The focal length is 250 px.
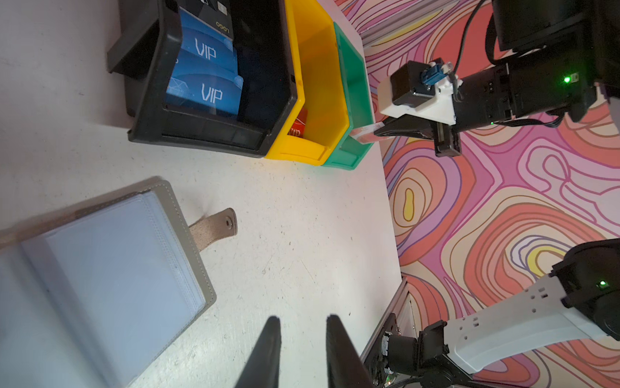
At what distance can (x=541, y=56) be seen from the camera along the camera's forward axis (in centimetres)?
23.7

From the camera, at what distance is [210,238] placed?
0.699ft

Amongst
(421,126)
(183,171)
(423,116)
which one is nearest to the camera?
(183,171)

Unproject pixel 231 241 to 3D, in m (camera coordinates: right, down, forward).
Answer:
(-0.076, 0.043, 0.237)

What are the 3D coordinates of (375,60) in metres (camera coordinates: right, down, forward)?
(0.216, -0.411, 0.807)

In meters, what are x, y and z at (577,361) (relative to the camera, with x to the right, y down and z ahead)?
(0.634, 0.371, 0.600)

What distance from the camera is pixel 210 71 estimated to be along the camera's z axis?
212mm

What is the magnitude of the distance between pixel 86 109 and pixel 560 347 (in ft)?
3.179

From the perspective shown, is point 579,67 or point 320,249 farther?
point 320,249

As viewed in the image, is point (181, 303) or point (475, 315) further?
point (475, 315)

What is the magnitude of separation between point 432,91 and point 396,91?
33 mm

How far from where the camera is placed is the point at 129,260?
0.503ft

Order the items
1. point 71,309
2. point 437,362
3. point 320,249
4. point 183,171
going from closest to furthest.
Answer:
point 71,309
point 183,171
point 320,249
point 437,362

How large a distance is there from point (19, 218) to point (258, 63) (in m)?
0.201

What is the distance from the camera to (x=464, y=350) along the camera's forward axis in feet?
1.290

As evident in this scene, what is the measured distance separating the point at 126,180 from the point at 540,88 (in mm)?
367

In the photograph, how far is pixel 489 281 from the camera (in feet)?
2.232

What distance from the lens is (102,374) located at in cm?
13.8

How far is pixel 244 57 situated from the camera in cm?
24.6

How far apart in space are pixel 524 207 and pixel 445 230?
186mm

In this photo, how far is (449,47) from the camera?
705 mm

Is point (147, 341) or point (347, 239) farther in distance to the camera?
point (347, 239)

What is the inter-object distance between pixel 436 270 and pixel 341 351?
0.787 m
